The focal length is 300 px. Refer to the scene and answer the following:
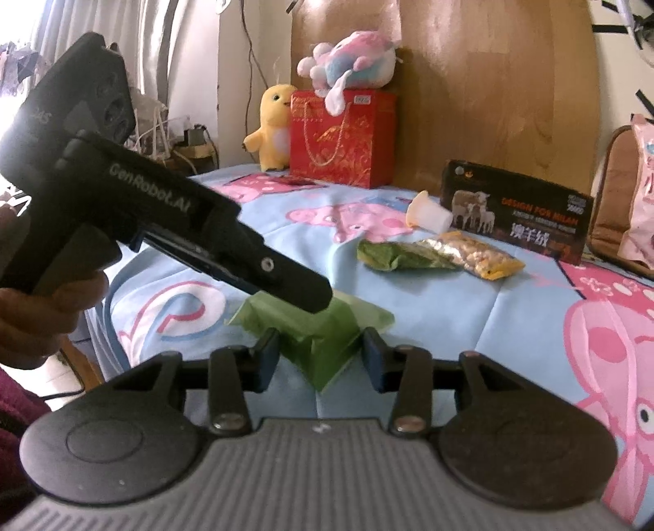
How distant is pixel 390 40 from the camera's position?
47.9cm

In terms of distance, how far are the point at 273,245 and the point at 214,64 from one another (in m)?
0.75

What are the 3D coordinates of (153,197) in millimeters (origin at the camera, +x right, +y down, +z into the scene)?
(-57, -22, 91)

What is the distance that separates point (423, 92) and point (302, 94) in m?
0.25

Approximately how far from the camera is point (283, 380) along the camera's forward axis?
13.9cm

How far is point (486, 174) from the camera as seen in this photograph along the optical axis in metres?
0.31

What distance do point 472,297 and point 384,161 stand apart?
44.0 cm

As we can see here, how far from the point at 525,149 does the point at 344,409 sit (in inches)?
21.49

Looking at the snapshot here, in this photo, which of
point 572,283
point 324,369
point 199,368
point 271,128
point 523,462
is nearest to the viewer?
point 523,462

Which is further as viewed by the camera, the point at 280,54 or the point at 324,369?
the point at 280,54

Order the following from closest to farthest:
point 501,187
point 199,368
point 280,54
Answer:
point 199,368, point 501,187, point 280,54

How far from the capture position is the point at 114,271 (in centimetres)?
24.8

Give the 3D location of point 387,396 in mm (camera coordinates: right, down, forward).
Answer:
(33, 64, 135)

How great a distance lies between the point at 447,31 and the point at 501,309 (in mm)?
556

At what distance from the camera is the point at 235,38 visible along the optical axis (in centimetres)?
69.4

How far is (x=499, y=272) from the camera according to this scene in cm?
22.1

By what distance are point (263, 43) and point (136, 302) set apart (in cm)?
88.4

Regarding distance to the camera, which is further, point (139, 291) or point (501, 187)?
point (501, 187)

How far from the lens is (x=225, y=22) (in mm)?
652

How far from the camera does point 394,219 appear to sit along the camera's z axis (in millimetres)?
376

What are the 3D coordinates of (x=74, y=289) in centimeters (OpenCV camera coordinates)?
(-12.2, 1.3, 11.5)

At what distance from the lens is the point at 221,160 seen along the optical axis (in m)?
0.83

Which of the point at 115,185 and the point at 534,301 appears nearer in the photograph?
the point at 115,185
